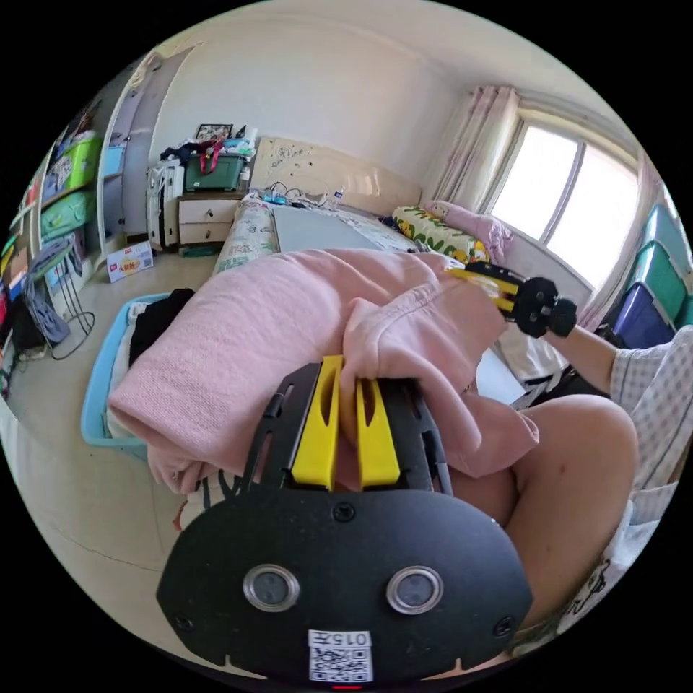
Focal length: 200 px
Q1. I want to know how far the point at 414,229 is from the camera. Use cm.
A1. 159.1 cm

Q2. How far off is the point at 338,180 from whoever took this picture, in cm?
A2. 174.5 cm

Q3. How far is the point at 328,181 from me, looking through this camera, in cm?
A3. 171.3 cm

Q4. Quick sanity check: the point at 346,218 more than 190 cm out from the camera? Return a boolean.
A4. false

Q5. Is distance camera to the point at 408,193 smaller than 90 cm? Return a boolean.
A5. false

